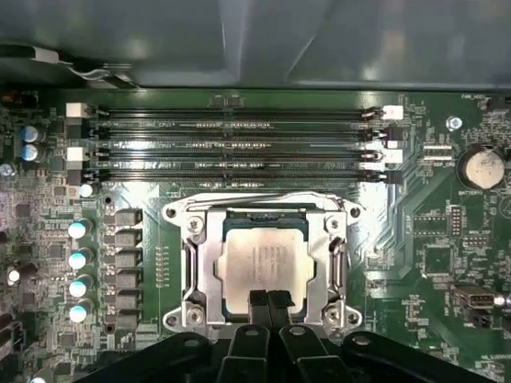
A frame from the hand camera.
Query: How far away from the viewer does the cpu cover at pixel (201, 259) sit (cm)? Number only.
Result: 18.1
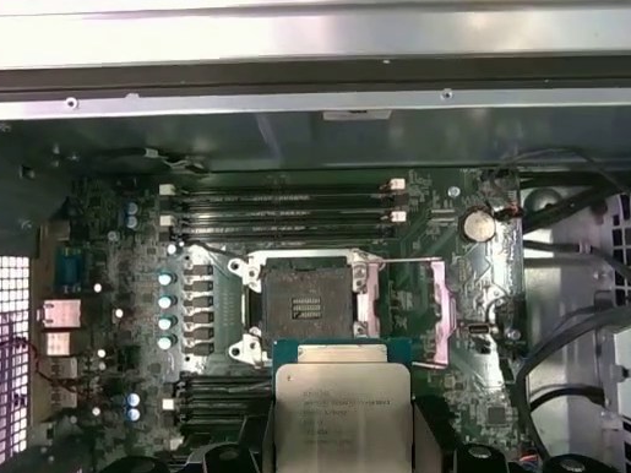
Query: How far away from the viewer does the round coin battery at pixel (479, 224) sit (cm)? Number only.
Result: 31.5
